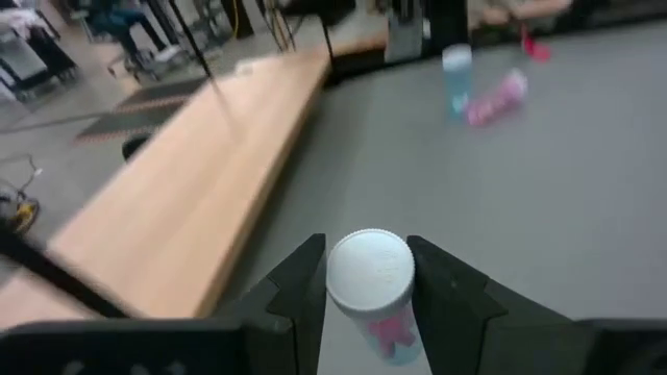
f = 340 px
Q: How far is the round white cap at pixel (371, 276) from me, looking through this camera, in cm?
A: 9.1cm from the camera.
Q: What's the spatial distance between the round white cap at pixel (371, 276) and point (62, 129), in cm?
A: About 443.0cm apart.
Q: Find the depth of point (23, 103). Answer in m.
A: The camera is 4.454m from point (23, 103).
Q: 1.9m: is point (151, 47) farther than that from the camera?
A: Yes
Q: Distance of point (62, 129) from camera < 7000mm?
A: Yes
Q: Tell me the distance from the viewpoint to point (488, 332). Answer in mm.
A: I'd estimate 59mm.
